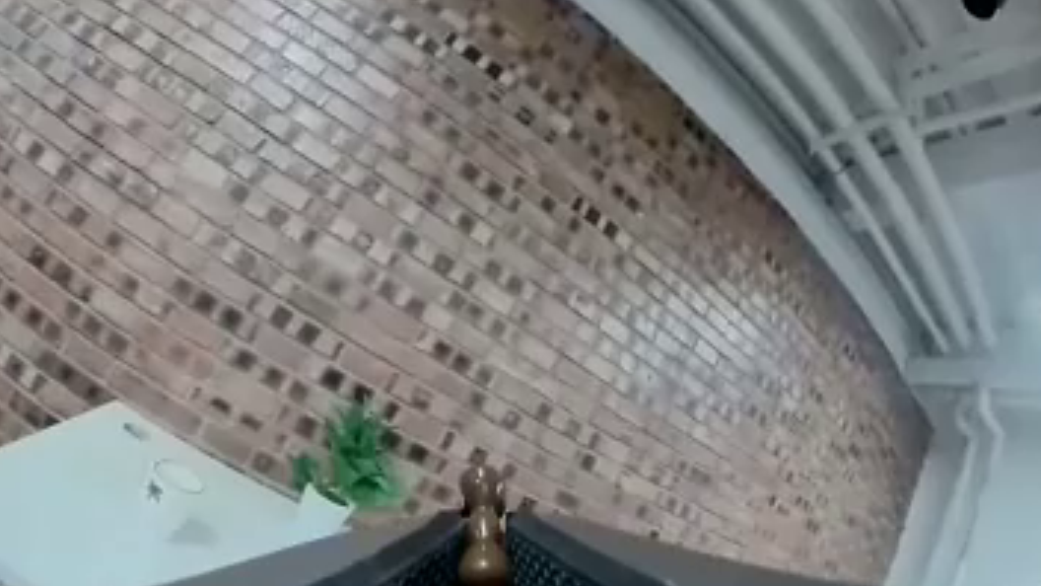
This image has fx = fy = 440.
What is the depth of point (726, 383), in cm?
140.4
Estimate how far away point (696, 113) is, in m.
1.413
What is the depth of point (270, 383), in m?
0.926
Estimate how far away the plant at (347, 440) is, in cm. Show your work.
Real size ~ 20.2 cm
Endpoints: (347, 406), (347, 504)
Size in pixels = 504 - 406 = 98 px
Depth = focal length * real size / size in pixels = 440 * 20.2 / 98 = 90.7 cm
